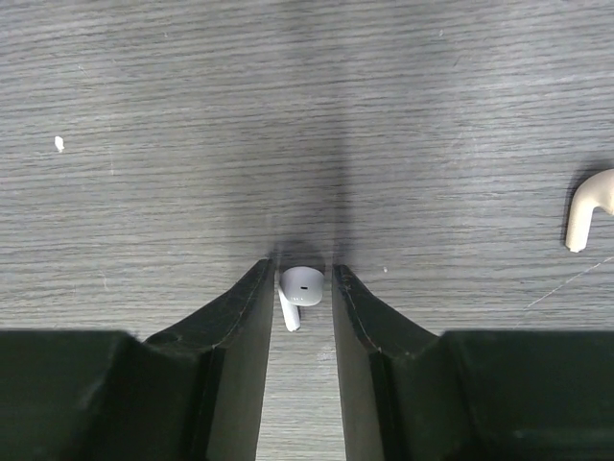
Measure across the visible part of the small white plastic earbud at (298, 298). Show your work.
Physical size ≈ 1.7 cm
Edges: (280, 297), (321, 300)
Size in pixels = sqrt((321 - 280)^2 + (300 - 297)^2) = 41 px
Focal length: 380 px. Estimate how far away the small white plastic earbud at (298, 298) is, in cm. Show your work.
Distance = focal length * physical size / size in pixels = 380 * 1.7 / 41 = 15.8 cm
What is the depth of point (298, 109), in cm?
12.8
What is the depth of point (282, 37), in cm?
12.0
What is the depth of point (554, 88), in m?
0.118
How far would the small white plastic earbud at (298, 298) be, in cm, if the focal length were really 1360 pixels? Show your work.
Distance = focal length * physical size / size in pixels = 1360 * 1.7 / 41 = 56.4 cm
